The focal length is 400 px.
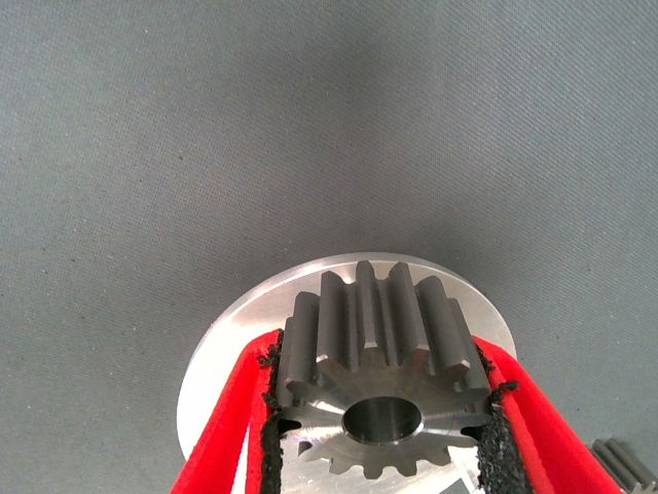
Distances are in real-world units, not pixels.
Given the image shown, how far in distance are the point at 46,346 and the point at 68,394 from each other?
0.83 inches

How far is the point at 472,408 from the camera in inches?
2.97

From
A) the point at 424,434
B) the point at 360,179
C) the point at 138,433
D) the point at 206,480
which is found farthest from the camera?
the point at 138,433

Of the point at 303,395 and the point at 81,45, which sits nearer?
the point at 303,395

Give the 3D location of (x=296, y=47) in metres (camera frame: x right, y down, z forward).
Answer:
(-0.011, -0.054, 0.106)

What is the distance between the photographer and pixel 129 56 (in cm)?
10.1

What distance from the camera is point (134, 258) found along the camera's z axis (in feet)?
0.403

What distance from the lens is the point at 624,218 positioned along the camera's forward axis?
14.3 centimetres

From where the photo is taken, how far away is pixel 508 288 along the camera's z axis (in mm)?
148

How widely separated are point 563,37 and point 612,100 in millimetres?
27

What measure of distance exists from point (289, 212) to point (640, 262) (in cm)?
13.5

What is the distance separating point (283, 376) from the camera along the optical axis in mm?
78

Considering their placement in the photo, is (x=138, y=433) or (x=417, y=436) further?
(x=138, y=433)

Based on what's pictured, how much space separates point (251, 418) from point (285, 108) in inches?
3.20

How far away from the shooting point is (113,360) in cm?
13.7

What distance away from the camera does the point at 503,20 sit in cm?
11.0

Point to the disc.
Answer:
[231, 351]

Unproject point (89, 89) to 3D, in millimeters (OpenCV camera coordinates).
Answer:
(-64, -42, 103)
